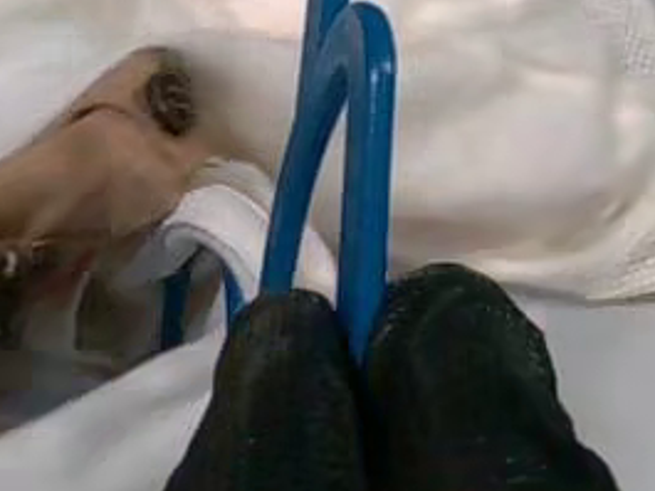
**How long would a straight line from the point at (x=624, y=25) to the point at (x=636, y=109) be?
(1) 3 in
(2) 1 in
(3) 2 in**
(3)

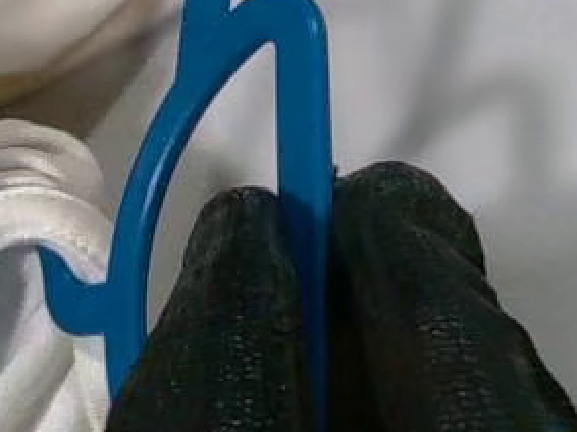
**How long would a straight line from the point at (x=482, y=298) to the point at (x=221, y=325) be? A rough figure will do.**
1 in

